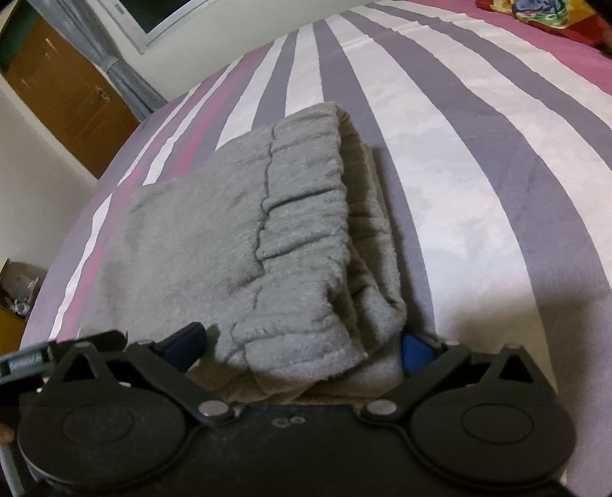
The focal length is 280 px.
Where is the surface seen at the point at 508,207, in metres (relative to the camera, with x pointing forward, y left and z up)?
(0.129, -0.118, 0.029)

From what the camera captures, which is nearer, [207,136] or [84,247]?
[207,136]

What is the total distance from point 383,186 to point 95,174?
283.5 cm

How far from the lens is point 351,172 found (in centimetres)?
15.2

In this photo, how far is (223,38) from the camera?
1.336 meters

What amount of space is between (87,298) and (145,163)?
0.346m

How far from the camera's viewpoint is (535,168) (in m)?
0.129

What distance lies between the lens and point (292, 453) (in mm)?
44

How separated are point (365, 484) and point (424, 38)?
484 mm

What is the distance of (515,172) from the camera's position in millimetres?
136

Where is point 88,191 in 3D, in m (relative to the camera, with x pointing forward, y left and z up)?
(2.091, 2.015, 0.647)

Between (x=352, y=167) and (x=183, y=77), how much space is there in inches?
78.47

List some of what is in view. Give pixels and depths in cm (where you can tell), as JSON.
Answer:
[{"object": "striped bed", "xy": [477, 161], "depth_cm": 15.4}, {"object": "grey pants", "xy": [244, 244]}]

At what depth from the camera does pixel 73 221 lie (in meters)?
1.896

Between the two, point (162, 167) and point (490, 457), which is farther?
point (162, 167)

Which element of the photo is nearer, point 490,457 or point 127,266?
point 490,457

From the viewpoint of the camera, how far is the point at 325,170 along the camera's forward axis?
12.9cm

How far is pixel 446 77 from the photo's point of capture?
221 mm
